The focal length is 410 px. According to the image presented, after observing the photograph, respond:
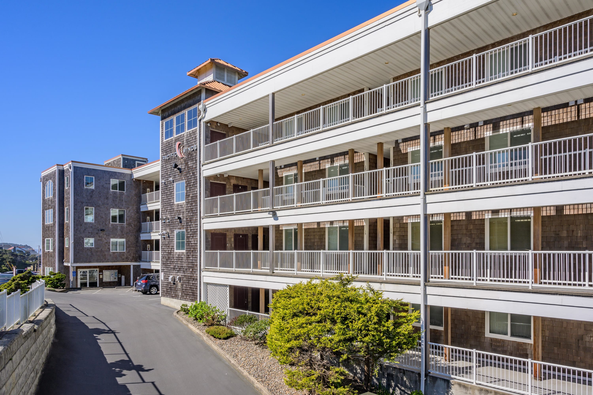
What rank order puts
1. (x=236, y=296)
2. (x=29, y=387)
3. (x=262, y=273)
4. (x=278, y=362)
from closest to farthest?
(x=29, y=387) < (x=278, y=362) < (x=262, y=273) < (x=236, y=296)

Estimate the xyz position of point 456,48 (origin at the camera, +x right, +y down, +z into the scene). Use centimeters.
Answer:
(569, -529, 1462)

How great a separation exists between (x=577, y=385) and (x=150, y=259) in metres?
33.0

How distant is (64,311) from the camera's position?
904 inches

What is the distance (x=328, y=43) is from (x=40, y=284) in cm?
1511

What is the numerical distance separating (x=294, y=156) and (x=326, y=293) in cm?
758

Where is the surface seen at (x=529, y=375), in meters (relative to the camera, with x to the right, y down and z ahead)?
(5.67, 4.31, 9.98)

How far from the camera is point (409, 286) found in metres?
13.1

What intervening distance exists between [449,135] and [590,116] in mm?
4073

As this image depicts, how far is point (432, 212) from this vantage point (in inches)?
512

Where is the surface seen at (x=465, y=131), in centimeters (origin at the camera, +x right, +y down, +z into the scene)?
(620, -243, 1504)

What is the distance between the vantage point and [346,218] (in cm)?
1588

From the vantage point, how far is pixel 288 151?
18.3 metres

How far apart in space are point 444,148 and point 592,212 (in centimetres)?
479

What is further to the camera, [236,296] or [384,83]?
[236,296]

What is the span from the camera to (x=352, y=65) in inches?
629

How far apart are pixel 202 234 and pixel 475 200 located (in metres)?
15.2

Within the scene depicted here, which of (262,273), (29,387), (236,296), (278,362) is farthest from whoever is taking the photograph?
(236,296)

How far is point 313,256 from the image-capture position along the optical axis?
19844 millimetres

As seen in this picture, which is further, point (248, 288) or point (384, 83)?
point (248, 288)

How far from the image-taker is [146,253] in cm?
3712

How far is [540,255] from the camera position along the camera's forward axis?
1238cm

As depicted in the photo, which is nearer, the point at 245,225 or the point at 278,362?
the point at 278,362
